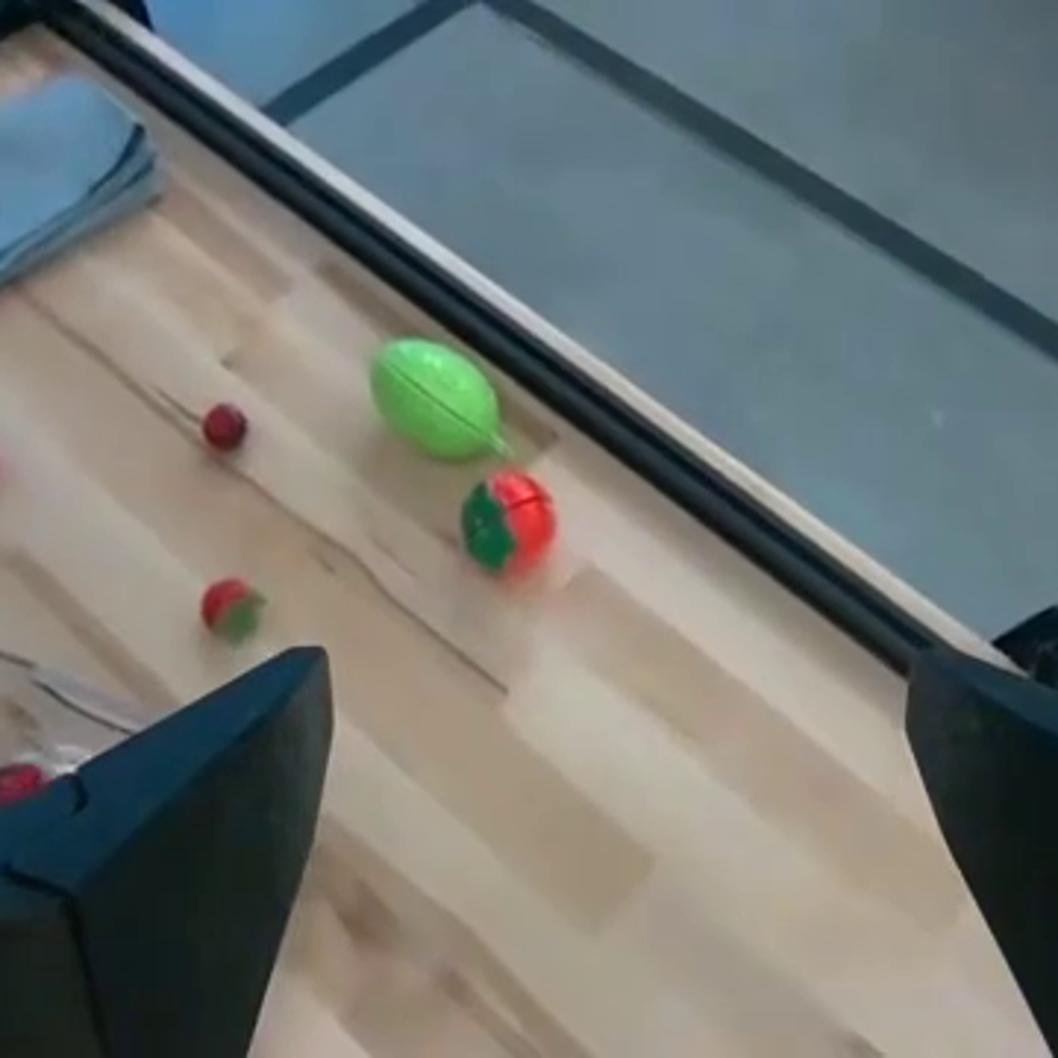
- I need the length of the green fruit at x=433, y=395. Use inches. No need to be exact. Reply in plain English.
- It's 3 inches long.
- Give your best guess for how wide the green fruit at x=433, y=395 is. Use inches. No need to be exact. Reply in plain English.
- 2 inches
- i wonder if the large red fruit at x=512, y=504 is wider than 2.9 inches
Yes or no?
- no
- What is the Euclidean distance between the small strawberry at x=230, y=601 and the large red fruit at x=512, y=504? Use inches. No need to be exact. Reply in plain English.
- About 5 inches, straight-line.
- Depth to the large red fruit at x=512, y=504, please. Use inches. No need to be exact. Reply in plain English.
- I'd estimate 17 inches.
- What's the camera depth reading for the green fruit at x=433, y=395? Use inches. No need to be exact. Reply in plain English.
- 18 inches, roughly.
